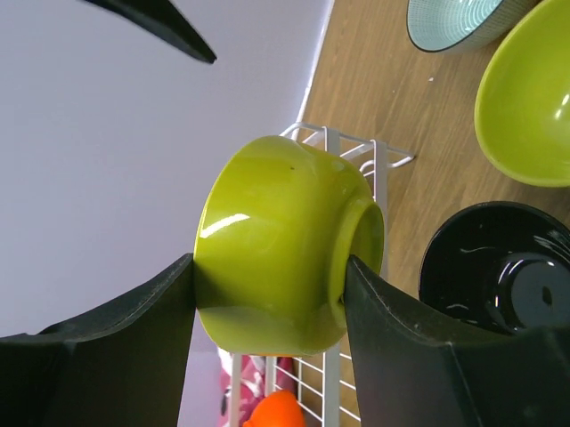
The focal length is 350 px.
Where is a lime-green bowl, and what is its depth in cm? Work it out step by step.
Location: (523, 97)
Opposite edges: (522, 20), (522, 181)
Size in pixels = 181 - 20 = 161 px
Physical size ≈ 9.8 cm
Depth = focal length · physical size / size in pixels = 350 · 9.8 / 161 = 21.3 cm
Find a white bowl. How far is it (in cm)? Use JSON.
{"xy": [451, 26], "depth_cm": 30.1}
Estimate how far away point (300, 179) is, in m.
0.130
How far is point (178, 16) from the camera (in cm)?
13.9
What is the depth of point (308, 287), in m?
0.124
